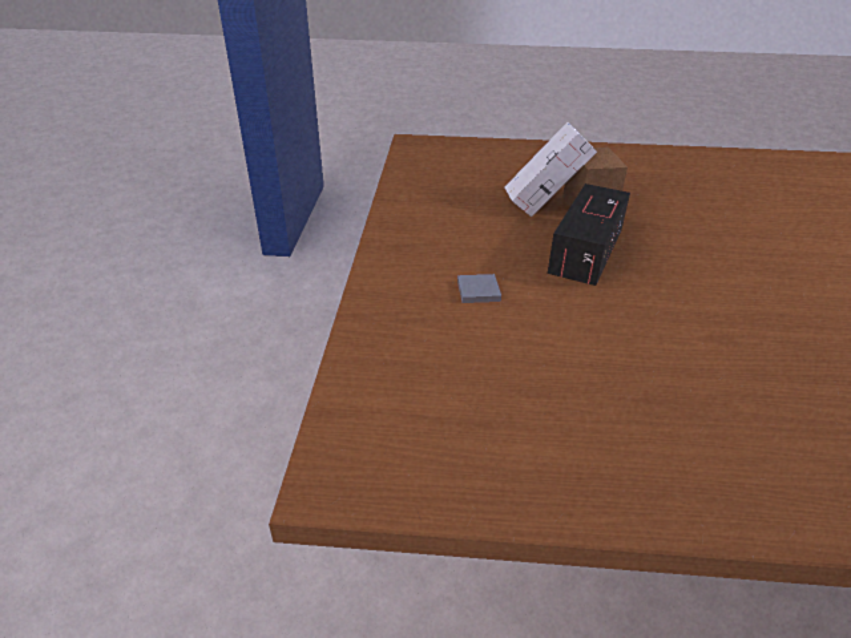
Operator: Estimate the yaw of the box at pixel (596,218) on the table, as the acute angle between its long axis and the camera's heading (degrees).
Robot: 25
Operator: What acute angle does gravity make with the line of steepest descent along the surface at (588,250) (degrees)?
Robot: 0
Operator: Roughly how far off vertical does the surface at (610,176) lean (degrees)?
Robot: 0
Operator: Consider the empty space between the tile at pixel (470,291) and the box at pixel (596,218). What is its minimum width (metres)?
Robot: 0.07
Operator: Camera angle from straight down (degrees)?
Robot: 52
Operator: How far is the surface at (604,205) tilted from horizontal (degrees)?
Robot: 0
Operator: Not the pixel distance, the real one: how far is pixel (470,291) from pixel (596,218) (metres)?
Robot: 0.19
